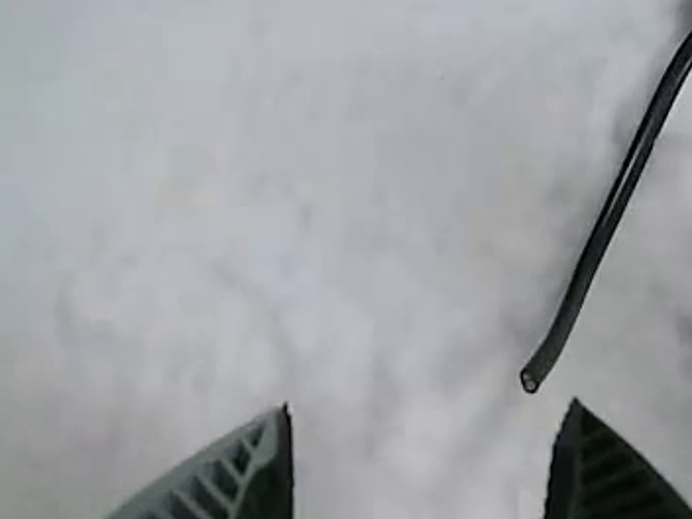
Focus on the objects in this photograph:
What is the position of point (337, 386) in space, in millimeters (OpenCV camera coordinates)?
(-2, 27, 189)

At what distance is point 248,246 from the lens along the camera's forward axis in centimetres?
20.5

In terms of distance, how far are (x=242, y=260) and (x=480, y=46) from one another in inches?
3.03

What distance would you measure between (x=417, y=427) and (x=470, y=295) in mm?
31

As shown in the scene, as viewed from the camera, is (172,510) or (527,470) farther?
(527,470)

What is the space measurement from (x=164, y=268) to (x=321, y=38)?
0.07 m

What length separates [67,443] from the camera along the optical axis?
193mm

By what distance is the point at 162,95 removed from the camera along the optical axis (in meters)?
0.23

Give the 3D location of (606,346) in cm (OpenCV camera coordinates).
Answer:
(5.3, 1.8, 18.4)

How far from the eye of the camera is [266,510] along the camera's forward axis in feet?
0.36

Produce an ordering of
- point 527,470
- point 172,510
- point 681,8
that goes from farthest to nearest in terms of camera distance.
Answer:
1. point 681,8
2. point 527,470
3. point 172,510

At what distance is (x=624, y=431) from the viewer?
6.96 inches

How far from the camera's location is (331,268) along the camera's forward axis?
0.655 feet

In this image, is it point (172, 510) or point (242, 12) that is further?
point (242, 12)

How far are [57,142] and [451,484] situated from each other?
12.9 cm

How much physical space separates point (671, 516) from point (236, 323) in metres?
0.12

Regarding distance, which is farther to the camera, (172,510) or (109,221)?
(109,221)

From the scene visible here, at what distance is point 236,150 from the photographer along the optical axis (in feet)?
0.71

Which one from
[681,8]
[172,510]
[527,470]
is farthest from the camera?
[681,8]

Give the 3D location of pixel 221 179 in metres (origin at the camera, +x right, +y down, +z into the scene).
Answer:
(-0.030, -0.019, 0.214)

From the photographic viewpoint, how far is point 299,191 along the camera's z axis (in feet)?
0.69

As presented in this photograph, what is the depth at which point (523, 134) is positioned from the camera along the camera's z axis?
20.5cm

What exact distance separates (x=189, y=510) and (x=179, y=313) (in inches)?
4.08
